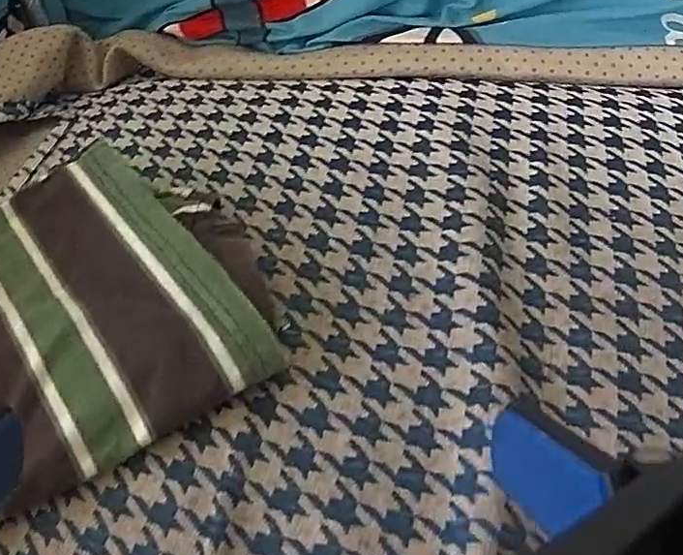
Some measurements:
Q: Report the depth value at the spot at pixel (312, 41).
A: around 53.6cm
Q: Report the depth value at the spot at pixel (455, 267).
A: around 37.4cm
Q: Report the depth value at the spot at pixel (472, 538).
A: around 26.7cm
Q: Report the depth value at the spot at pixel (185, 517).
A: around 28.7cm
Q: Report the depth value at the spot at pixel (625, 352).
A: around 33.0cm
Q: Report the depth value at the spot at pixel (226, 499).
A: around 29.2cm
